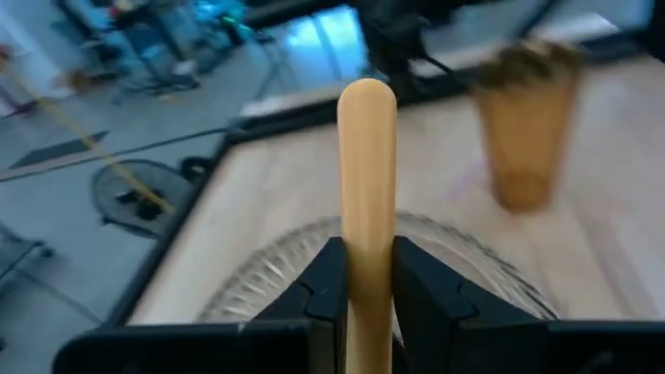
Estimate depth: the point at (x=560, y=139).
Answer: 301 mm
How far is the point at (x=167, y=58) from where the picture was taken?
Answer: 4247 mm
Which is farther from the spot the photo was taken from, the point at (x=262, y=218) or the point at (x=32, y=111)?
Answer: the point at (x=32, y=111)
How far off is the point at (x=411, y=130) from whoever took this picture?
Answer: 523 mm
Work out how far the point at (x=167, y=58) is from the point at (x=565, y=34).
Answer: 4693 mm
